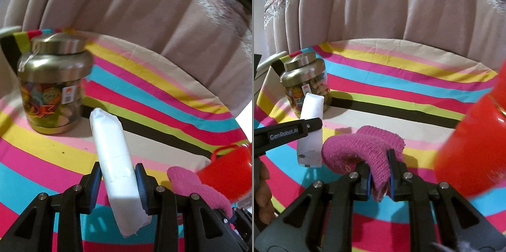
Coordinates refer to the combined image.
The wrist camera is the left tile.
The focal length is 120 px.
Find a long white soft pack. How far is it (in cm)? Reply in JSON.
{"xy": [114, 147], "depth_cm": 11.6}
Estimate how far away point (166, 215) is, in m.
0.050
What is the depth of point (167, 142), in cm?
34.8
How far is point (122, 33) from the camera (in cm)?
32.5
